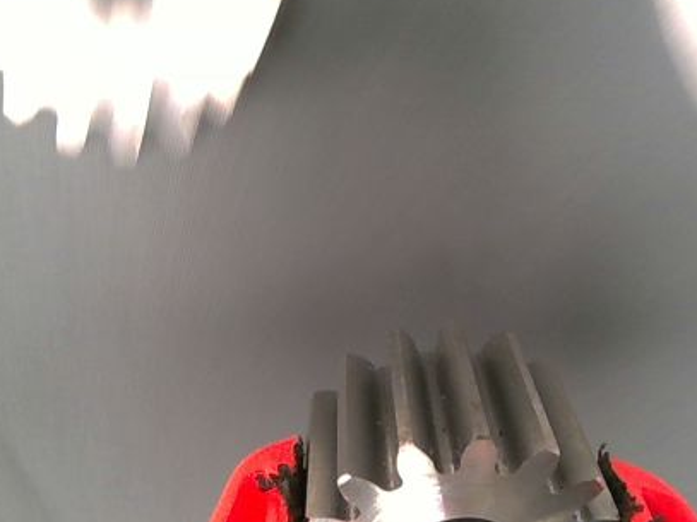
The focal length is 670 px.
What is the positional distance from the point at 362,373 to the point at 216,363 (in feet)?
0.277

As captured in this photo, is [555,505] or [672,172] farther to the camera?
[672,172]

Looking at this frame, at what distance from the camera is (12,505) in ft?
0.601

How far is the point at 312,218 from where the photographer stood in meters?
0.155

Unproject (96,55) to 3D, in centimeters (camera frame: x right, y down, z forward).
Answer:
(-4.2, -3.5, 11.8)

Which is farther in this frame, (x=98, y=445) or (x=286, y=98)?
(x=98, y=445)

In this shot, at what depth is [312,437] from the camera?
8.7cm

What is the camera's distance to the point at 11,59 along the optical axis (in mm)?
119

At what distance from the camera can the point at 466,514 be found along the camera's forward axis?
7.8 centimetres

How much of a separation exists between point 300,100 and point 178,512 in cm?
11.8

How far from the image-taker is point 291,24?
0.140 m

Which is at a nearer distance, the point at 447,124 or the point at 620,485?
the point at 620,485

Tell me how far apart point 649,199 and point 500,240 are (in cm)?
3.6

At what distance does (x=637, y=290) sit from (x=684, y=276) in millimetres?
12

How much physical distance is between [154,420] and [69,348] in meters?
0.028

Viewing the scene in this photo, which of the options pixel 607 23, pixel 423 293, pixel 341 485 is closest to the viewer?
pixel 341 485

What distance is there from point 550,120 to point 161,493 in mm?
140

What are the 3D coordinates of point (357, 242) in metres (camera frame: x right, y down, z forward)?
(0.002, -0.004, 0.157)

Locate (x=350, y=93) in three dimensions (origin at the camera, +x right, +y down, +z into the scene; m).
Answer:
(0.001, -0.035, 0.145)

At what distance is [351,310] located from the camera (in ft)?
0.537

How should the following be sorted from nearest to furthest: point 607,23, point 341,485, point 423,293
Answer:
point 341,485, point 607,23, point 423,293

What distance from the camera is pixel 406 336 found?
0.095 meters

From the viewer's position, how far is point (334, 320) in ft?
0.540
